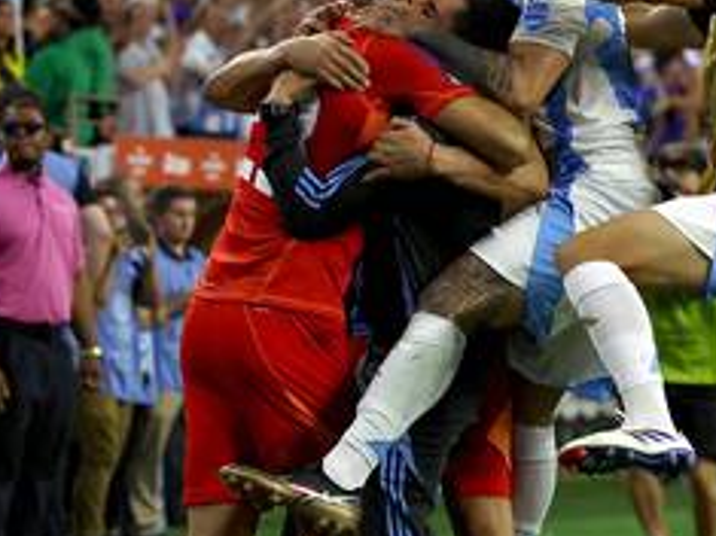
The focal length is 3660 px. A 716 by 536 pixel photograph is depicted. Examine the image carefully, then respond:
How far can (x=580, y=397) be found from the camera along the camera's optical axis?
80.7 feet

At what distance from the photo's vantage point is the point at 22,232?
16.0 meters

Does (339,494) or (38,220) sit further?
(38,220)

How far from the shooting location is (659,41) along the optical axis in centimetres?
914

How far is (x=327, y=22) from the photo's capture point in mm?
8908

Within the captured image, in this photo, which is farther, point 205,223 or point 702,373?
point 205,223

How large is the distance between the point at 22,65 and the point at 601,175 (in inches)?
532

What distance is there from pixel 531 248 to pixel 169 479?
13559 mm

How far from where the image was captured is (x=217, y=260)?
8.95 m

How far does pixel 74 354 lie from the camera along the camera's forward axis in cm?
1639

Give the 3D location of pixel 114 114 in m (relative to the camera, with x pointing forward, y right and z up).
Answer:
(22.46, -1.48, 0.94)

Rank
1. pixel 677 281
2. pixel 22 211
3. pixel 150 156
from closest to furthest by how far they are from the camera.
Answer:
pixel 677 281 < pixel 22 211 < pixel 150 156

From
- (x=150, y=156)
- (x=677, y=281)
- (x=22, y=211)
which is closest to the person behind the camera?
(x=677, y=281)

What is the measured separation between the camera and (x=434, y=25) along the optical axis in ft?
28.8

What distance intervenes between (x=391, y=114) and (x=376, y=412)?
0.72m

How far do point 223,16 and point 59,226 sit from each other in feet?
37.6

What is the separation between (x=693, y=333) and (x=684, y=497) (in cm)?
673

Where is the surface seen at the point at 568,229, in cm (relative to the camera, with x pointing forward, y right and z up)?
(859, 49, 9)

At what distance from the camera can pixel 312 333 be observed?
29.0ft

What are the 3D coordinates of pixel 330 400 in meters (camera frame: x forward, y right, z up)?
(8.84, -0.07, -0.32)

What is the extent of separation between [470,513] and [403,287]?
56cm

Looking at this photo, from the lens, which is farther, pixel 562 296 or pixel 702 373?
pixel 702 373

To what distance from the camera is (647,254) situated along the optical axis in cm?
837
